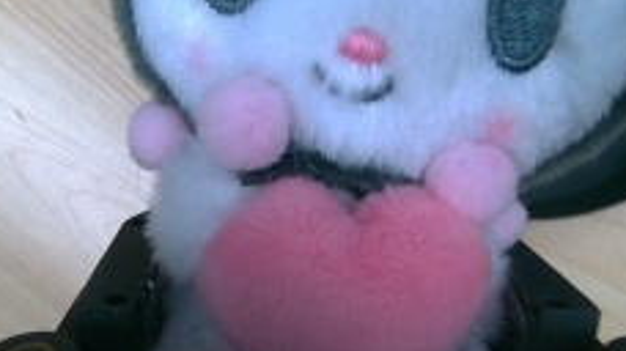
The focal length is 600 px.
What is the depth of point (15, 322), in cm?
26.7
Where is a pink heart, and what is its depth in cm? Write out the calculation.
Location: (344, 292)
Edge pixels: (236, 211), (455, 347)
Apparent span = sqrt((455 - 236)^2 + (347 - 211)^2) = 258 px
Actual span: about 3.1 cm
Distance from the camera = focal length * actual span / apparent span = 600 * 3.1 / 258 = 7.2 cm
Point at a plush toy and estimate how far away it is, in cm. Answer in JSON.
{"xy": [383, 47], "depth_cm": 6.7}
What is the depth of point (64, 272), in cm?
26.1
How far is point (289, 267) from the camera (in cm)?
6.9
